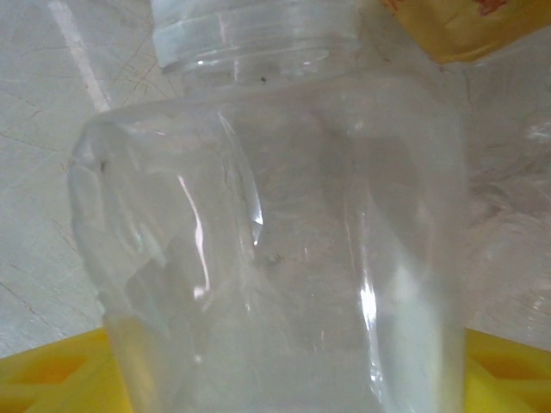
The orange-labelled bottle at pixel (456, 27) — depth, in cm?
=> 6.6 centimeters
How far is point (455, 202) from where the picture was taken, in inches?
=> 4.9 inches
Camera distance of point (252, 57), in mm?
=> 94 millimeters
